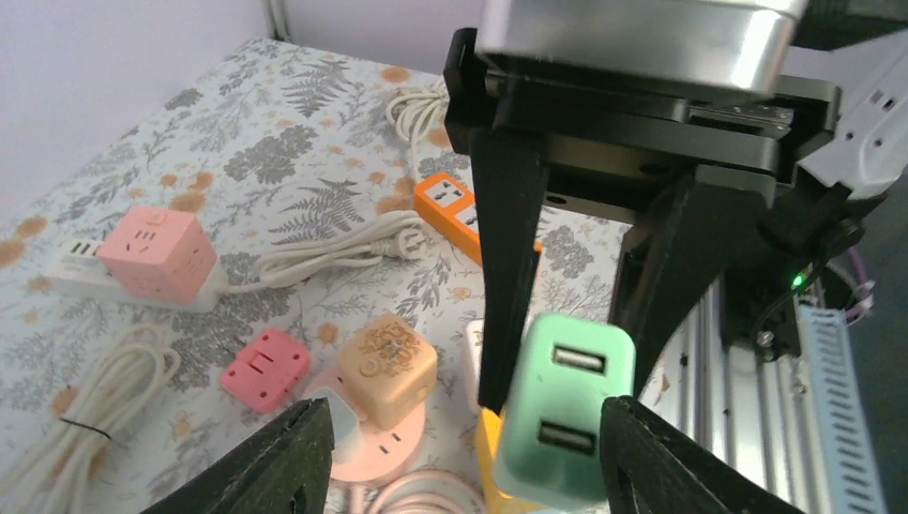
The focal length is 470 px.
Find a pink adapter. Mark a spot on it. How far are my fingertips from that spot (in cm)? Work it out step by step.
Where the fingertips would meet: at (464, 423), depth ≈ 9.5 cm
Pink adapter: at (155, 252), depth ≈ 37.8 cm
Forward = object depth − fingertip depth = 37.8 − 9.5 = 28.3 cm
Right of the fingertips ≈ -24.8 cm
Down from the fingertips ≈ -3.7 cm
Distance = √(forward² + right² + down²) = √(28.3² + (-24.8)² + (-3.7)²) = 37.8 cm
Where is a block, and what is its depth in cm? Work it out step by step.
Position in the image: (386, 359)
Edges: (357, 334), (419, 402)
Apparent size = √((419 − 357)² + (402 − 334)²) = 92 px
Physical size ≈ 7.0 cm
Depth = focal length × physical size / apparent size = 470 × 7.0 / 92 = 35.8 cm
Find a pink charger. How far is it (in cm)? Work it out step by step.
Position in the image: (272, 363)
Edges: (242, 400), (292, 337)
Apparent size = √((292 − 242)² + (400 − 337)²) = 80 px
Physical size ≈ 6.5 cm
Depth = focal length × physical size / apparent size = 470 × 6.5 / 80 = 38.2 cm
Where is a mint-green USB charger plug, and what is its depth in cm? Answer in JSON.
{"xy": [578, 353], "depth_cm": 11.1}
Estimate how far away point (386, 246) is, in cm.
48.2
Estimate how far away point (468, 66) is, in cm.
13.1
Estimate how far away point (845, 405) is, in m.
0.409
